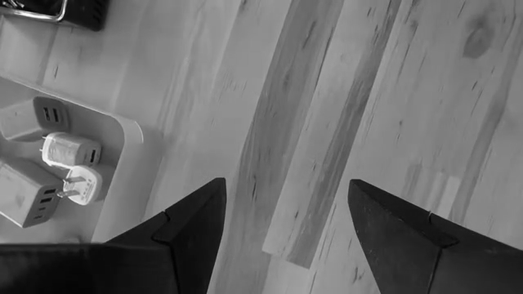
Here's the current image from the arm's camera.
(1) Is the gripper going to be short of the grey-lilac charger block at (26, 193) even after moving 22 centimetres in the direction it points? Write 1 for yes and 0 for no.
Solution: 0
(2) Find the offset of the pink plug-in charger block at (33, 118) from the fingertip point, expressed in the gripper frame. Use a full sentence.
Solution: The pink plug-in charger block at (33, 118) is 21.4 centimetres to the left, 0.2 centimetres up and 13.0 centimetres forward.
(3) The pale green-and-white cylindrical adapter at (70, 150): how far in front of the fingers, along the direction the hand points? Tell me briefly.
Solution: Around 11.9 centimetres to go.
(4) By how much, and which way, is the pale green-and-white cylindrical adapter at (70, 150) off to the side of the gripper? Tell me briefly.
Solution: 18.0 centimetres to the left, approximately.
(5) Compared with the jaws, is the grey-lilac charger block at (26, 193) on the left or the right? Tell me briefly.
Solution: I'm going with left.
